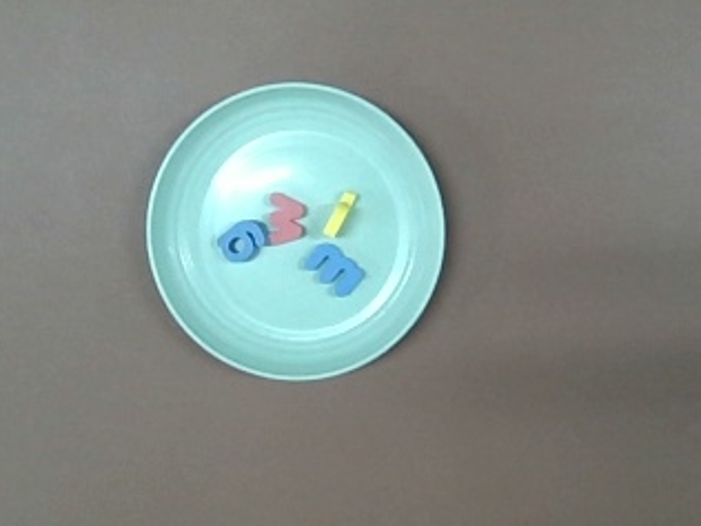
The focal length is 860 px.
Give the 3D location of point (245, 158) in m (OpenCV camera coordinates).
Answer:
(-0.072, -0.071, 0.592)

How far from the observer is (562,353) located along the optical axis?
605 mm

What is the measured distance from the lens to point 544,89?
0.587 m

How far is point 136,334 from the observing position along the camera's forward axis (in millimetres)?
612

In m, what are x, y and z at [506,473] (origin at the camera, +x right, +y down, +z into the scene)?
(0.112, 0.151, 0.614)

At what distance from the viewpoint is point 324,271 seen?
23.41 inches

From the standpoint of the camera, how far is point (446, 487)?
617 millimetres

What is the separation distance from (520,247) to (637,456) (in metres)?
0.173

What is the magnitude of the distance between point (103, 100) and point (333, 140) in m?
0.162

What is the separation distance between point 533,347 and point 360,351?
0.123 m

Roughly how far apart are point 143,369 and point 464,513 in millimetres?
252

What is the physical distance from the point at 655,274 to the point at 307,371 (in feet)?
0.829

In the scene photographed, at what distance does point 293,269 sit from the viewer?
0.599 m

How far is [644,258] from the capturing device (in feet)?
1.956

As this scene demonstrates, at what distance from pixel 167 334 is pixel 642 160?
0.353m

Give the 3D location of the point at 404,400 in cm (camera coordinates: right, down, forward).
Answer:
(3.9, 9.7, 61.1)

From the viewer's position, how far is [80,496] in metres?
0.625

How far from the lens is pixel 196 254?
1.954 ft
